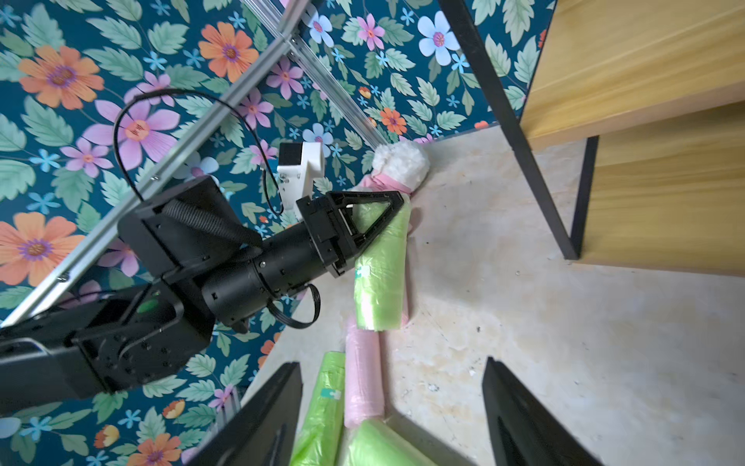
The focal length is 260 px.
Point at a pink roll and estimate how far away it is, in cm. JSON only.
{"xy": [363, 379], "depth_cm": 33.6}
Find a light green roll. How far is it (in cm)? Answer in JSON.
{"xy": [316, 442], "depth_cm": 31.5}
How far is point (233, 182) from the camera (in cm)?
62.7
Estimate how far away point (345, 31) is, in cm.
57.3
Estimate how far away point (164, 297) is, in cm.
20.5
